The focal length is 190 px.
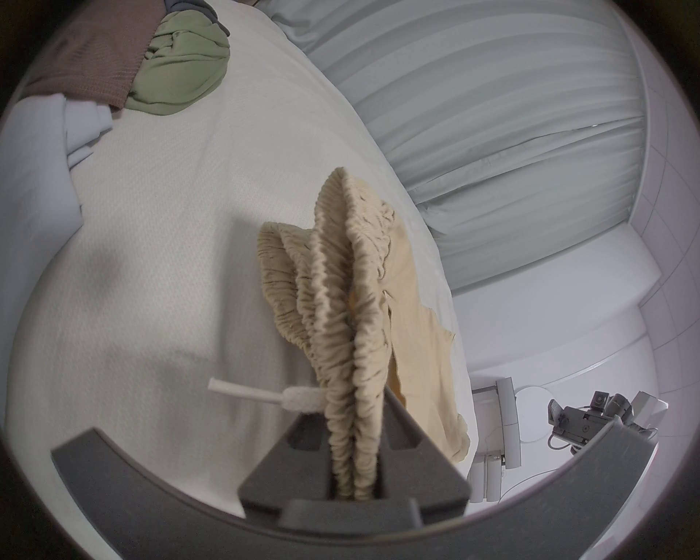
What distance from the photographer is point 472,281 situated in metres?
1.807

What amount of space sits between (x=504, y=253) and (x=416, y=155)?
1.253m

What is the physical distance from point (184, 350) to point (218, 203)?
0.273 ft

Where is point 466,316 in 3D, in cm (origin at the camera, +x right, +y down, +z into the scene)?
(127.8, 39.4, 185.4)

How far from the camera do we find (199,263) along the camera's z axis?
79 mm

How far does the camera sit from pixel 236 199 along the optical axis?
0.106 metres

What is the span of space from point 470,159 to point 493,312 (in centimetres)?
153.7

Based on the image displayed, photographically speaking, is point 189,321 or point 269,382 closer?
point 189,321

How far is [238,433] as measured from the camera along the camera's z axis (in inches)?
2.52

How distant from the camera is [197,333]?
6.9 centimetres

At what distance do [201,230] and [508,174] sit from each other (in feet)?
5.086

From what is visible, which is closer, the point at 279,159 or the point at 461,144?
the point at 279,159

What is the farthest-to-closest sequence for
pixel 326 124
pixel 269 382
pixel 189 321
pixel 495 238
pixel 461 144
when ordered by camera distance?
1. pixel 495 238
2. pixel 461 144
3. pixel 326 124
4. pixel 269 382
5. pixel 189 321

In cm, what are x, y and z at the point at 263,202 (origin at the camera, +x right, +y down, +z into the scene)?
(-6.2, -5.6, 12.4)

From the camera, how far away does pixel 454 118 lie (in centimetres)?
73.2

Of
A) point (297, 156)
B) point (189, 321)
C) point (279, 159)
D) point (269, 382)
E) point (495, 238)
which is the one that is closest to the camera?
point (189, 321)

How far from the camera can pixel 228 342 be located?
0.261ft

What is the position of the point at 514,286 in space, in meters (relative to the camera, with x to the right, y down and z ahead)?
(1.741, 0.061, 1.600)

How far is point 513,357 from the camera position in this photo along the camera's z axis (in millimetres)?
1498

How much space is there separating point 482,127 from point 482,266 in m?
1.269

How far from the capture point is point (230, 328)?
0.083 m

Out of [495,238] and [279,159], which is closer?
[279,159]

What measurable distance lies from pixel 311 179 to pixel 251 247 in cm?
11.7
